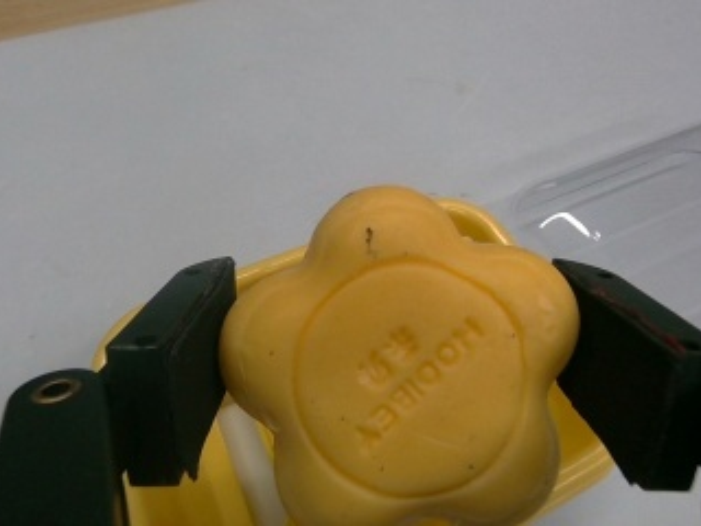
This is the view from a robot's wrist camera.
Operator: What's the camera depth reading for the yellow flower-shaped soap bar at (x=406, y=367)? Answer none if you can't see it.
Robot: 0.07 metres.
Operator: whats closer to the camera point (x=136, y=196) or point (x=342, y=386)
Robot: Point (x=342, y=386).
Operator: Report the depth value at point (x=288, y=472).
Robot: 0.07 metres.
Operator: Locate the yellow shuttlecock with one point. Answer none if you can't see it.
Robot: none
